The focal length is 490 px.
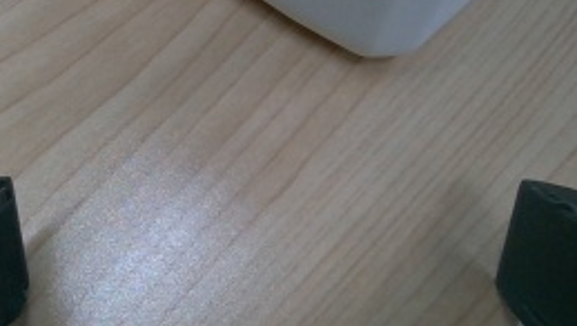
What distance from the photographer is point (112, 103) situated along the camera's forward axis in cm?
11.1

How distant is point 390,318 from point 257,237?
3.1 centimetres

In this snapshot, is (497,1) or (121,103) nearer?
(121,103)

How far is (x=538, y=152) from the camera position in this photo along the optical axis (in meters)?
0.12

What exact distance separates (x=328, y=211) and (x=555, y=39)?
80 mm

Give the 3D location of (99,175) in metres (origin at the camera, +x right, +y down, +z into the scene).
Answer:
(-0.042, 0.003, 0.103)

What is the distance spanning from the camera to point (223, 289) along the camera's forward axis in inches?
3.74

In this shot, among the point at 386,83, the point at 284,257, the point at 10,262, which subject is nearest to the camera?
the point at 10,262

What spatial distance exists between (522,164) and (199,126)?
0.07 m

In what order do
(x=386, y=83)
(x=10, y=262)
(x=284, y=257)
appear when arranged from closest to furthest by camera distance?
(x=10, y=262) → (x=284, y=257) → (x=386, y=83)

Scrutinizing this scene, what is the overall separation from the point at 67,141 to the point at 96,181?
0.041ft

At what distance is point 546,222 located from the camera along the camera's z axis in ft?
0.27

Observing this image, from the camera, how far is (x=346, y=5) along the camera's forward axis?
10.7cm

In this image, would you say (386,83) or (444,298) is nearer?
(444,298)

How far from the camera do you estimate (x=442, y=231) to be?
0.11m

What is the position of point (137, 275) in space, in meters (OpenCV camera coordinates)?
(-0.031, 0.023, 0.094)

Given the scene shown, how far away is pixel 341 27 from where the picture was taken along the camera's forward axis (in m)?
0.11

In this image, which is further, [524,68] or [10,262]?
[524,68]

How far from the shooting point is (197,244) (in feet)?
0.32

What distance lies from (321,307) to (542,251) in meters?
0.04

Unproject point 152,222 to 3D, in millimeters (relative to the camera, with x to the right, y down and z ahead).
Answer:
(-29, 12, 99)

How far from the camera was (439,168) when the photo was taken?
0.375 feet

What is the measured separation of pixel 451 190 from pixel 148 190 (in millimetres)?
67
